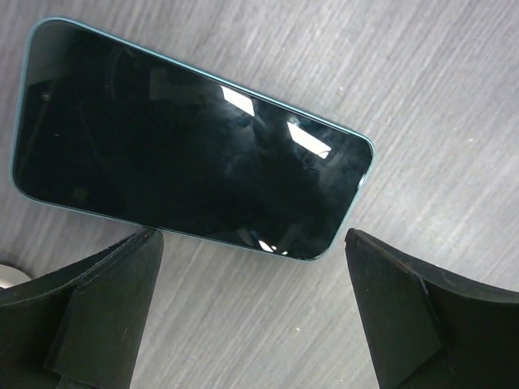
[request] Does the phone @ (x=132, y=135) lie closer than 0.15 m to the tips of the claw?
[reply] yes
